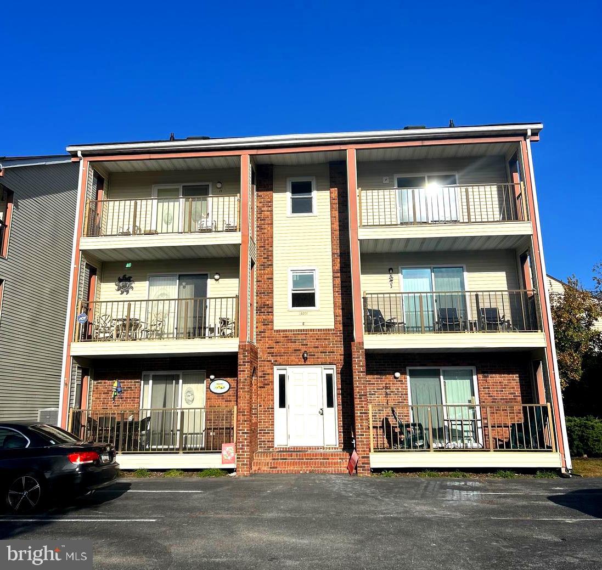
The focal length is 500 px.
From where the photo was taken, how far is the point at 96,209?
14.4 meters

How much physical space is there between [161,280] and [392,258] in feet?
22.3

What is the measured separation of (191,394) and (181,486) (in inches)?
147

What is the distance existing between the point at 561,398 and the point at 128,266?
11995 millimetres

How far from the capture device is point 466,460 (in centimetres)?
1152

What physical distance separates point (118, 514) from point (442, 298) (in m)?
9.47

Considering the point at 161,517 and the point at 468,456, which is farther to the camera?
the point at 468,456

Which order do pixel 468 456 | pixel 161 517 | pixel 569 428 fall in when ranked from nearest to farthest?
pixel 161 517, pixel 468 456, pixel 569 428

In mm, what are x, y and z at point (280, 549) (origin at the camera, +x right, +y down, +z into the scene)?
(-246, 3127, 5922)

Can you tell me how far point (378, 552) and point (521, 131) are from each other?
454 inches

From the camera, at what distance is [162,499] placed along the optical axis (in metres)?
8.89

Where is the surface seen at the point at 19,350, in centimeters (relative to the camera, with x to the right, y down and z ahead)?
(-831, 193, 1482)

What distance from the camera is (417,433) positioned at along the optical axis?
12.1m

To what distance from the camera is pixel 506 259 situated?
14406 mm

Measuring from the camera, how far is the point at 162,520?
23.8ft

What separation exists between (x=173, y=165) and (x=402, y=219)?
6.84 m

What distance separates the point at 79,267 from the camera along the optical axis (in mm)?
13695

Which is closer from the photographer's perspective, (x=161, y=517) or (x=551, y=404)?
(x=161, y=517)

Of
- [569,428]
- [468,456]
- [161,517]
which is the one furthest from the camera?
[569,428]

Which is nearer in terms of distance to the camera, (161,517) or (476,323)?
(161,517)

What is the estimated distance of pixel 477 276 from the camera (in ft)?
46.8

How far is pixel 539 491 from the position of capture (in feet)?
31.5

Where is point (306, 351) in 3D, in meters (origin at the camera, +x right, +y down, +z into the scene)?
(0.15, 1.83, 13.87)
